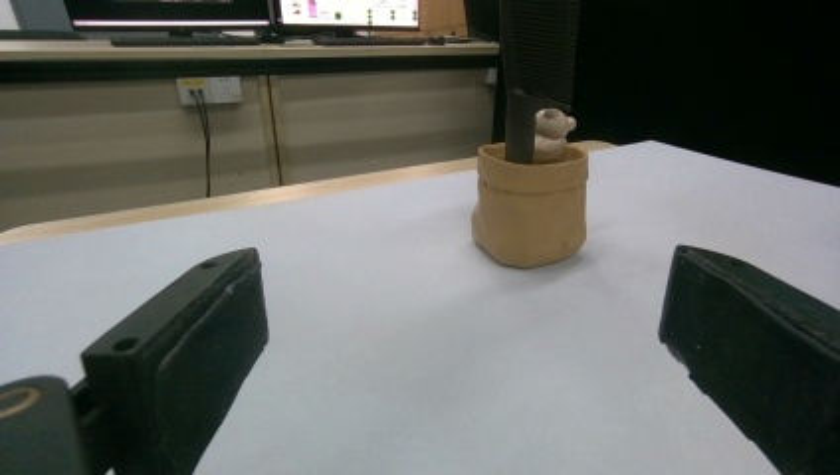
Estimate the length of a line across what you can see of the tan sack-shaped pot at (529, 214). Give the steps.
Physical size ≈ 7.6 cm
Opposite edges: (478, 204), (585, 207)
Size in the image = √((585 - 478)² + (207 - 204)²) = 107 px
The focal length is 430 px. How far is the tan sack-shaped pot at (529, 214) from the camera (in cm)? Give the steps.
Distance = focal length × physical size / size in the image = 430 × 7.6 / 107 = 30.5 cm
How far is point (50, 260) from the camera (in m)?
0.305
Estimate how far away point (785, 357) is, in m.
0.064
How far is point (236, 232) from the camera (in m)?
0.351
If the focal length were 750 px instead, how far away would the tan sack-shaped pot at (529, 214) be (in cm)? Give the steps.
Distance = focal length × physical size / size in the image = 750 × 7.6 / 107 = 53.3 cm
